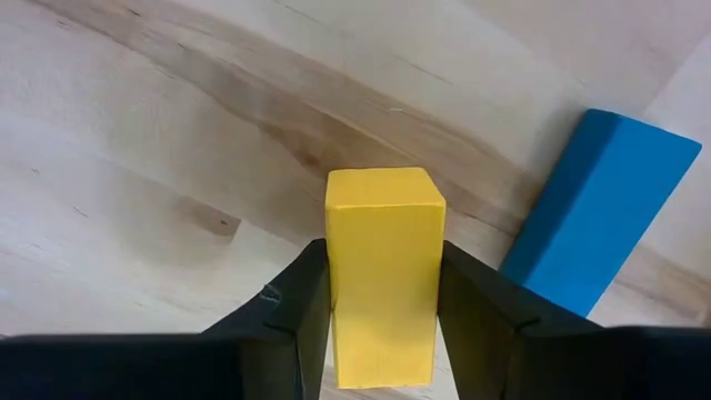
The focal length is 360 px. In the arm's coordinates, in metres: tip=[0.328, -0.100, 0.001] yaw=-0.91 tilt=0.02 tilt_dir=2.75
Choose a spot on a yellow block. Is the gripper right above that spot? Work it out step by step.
Yellow block: at (382, 277)
Spot straight below the gripper: (389, 259)
Gap right in the picture ≈ -0.003 m
Gap up in the picture ≈ 0.003 m
Picture right, in the arm's axes = (cos(yaw), sin(yaw)) = (cos(-0.91), sin(-0.91)) = (0.614, -0.790)
Picture up, in the arm's axes = (-sin(yaw), cos(yaw)) = (0.790, 0.614)
Move = gap right * picture right + gap up * picture up = -0.003 * (0.614, -0.790) + 0.003 * (0.790, 0.614) = (0.001, 0.004) m
Target = tip + move = (0.328, -0.100) + (0.001, 0.004) = (0.329, -0.096) m
Length of the move = sqrt(0.001^2 + 0.004^2) = 0.004 m
Lined up (within 0.02 m)? 0.004 < 0.02, so yes
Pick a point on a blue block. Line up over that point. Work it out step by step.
Blue block: at (601, 222)
Spot straight below the gripper: (389, 259)
Gap right in the picture ≈ 0.063 m
Gap up in the picture ≈ 0.012 m
Picture right, in the arm's axes = (cos(yaw), sin(yaw)) = (cos(-0.91), sin(-0.91)) = (0.614, -0.790)
Picture up, in the arm's axes = (-sin(yaw), cos(yaw)) = (0.790, 0.614)
Move = gap right * picture right + gap up * picture up = 0.063 * (0.614, -0.790) + 0.012 * (0.790, 0.614) = (0.048, -0.042) m
Target = tip + move = (0.328, -0.100) + (0.048, -0.042) = (0.376, -0.142) m
Length of the move = sqrt(0.048^2 + (-0.042)^2) = 0.064 m
Lined up before the move (within 0.02 m)? 0.064 >= 0.02, so no
